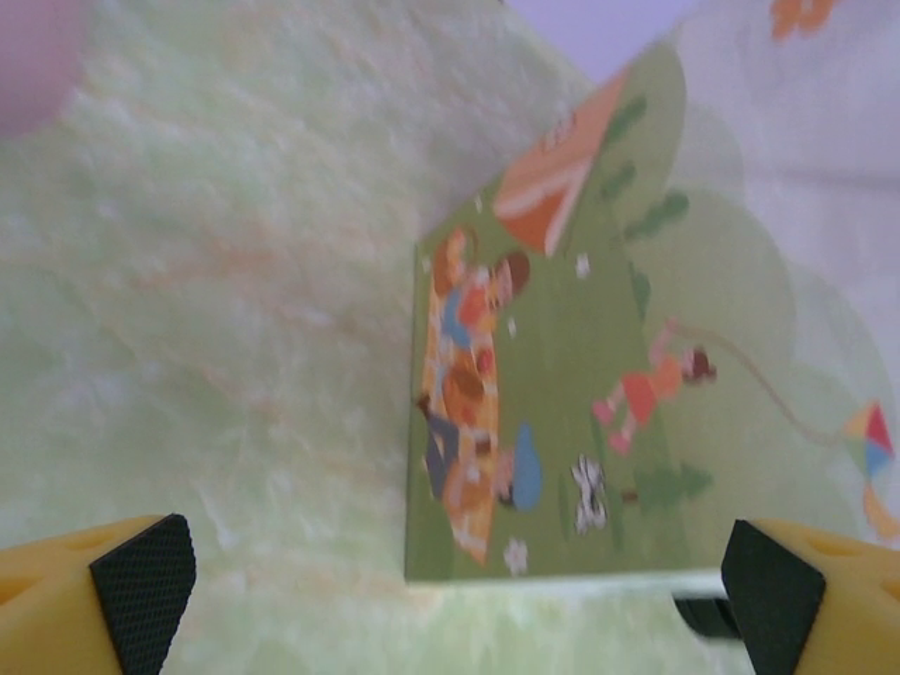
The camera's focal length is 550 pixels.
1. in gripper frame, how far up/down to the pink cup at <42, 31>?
2.8 inches up
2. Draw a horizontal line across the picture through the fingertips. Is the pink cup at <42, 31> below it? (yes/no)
no
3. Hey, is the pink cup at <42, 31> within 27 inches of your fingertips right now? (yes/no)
yes
